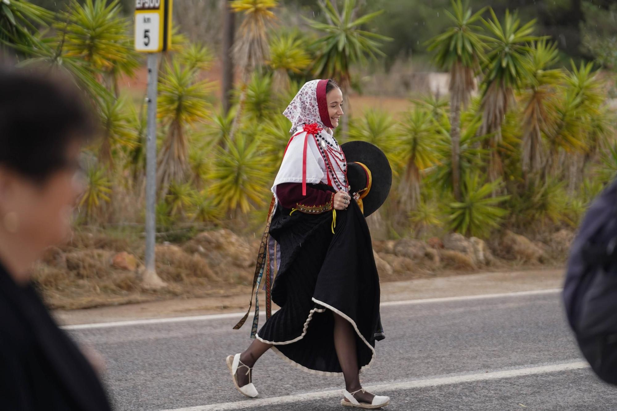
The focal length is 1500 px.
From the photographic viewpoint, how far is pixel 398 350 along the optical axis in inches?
425

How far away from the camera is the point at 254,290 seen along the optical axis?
9.34 metres

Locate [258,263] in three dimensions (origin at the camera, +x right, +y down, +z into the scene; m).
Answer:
(-0.30, 0.34, 8.90)

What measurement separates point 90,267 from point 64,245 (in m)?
0.79

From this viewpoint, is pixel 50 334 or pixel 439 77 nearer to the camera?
pixel 50 334

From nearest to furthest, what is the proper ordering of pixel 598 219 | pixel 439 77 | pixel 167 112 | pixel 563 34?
pixel 598 219 < pixel 167 112 < pixel 563 34 < pixel 439 77

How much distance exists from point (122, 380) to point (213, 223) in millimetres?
8924

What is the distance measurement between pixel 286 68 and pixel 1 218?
18782 mm

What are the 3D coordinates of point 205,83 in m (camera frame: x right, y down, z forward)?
(-1.28, -1.52, 18.66)

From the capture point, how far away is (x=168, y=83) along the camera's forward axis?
18156 mm

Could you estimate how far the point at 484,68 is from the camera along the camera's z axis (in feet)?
66.6

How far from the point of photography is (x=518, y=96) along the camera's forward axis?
21.2 m

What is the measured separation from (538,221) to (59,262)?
8085mm

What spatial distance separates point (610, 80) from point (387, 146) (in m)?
10.5

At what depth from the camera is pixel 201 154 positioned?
2000cm

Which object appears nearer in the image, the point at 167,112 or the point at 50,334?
the point at 50,334

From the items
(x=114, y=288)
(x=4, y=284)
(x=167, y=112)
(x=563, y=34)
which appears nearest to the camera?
(x=4, y=284)

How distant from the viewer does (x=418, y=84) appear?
61.9m

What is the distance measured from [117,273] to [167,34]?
2.40 meters

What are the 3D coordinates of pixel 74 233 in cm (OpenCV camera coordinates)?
(-248, 30, 1584)

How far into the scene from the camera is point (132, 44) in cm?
1727

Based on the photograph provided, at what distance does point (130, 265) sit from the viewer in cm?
1509

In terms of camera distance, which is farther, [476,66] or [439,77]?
[439,77]
